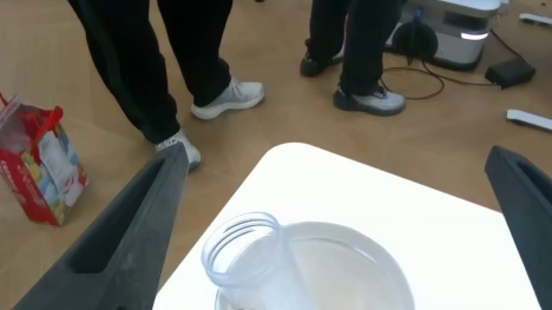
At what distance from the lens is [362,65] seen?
4.129 ft

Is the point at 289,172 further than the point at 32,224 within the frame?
No

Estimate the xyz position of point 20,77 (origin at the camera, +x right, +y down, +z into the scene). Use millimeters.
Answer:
(-1017, -309, 1621)

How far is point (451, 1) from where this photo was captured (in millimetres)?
1506

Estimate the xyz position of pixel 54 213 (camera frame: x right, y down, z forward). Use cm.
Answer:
(-59.6, 16.1, 107.3)

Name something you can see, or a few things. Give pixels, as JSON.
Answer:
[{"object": "empty tube", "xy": [267, 285]}]

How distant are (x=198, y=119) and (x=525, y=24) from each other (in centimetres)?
181.6

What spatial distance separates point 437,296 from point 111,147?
128.7cm

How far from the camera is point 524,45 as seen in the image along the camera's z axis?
71.58 inches

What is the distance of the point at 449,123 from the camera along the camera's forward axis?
1.410m

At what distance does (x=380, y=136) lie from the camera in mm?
1364

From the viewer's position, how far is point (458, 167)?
4.108 ft

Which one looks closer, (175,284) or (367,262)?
(367,262)

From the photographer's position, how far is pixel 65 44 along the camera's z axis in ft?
5.895

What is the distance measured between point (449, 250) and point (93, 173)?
3.986 ft

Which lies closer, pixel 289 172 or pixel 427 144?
pixel 289 172

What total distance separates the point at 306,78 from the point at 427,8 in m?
0.592

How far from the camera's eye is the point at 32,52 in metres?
1.749
